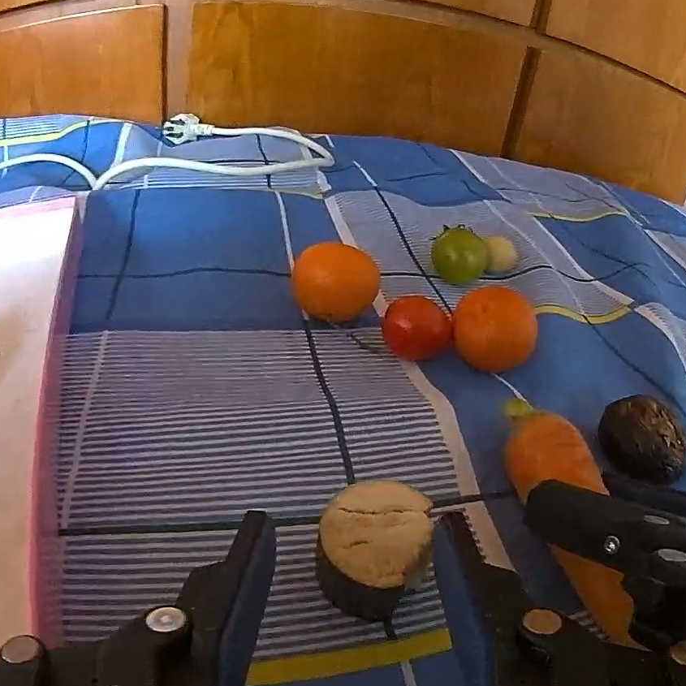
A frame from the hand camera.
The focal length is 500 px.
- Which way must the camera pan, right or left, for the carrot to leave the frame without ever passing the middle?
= left
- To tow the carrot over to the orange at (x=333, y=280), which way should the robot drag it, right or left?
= left
